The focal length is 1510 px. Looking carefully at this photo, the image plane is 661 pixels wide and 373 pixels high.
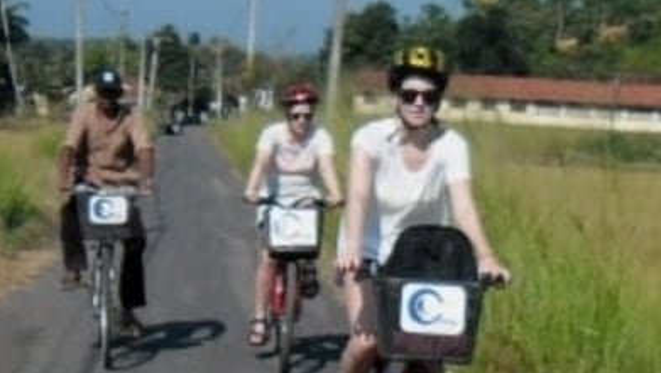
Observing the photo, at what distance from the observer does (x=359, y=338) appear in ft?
20.8

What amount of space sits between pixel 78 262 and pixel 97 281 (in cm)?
120

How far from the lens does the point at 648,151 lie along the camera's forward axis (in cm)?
952

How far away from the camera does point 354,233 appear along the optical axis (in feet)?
20.0

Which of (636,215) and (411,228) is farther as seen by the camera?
(636,215)

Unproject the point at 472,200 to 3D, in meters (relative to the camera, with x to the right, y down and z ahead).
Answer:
(0.57, 0.06, 6.20)

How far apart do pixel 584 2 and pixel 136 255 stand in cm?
3952

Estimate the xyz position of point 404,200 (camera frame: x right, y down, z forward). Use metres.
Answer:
(0.30, 0.06, 6.23)

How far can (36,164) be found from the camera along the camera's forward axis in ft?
90.5

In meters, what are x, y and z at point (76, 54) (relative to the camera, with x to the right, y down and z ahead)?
(-7.70, -4.03, 45.78)

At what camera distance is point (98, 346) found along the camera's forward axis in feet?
33.5

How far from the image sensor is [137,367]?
9.66 meters

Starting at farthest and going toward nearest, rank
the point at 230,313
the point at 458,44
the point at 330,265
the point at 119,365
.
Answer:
the point at 458,44, the point at 330,265, the point at 230,313, the point at 119,365

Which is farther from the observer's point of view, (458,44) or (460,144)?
(458,44)

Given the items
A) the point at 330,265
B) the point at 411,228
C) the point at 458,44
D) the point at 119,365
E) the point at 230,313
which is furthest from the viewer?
the point at 458,44

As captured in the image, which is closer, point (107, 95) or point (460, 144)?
point (460, 144)

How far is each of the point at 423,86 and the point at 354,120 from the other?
690 inches

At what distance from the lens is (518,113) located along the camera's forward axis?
42.3 feet

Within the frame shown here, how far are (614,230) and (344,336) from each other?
251cm

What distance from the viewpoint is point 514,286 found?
411 inches

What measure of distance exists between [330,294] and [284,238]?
4.28 metres

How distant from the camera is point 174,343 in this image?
35.1ft

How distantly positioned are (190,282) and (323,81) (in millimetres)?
22159
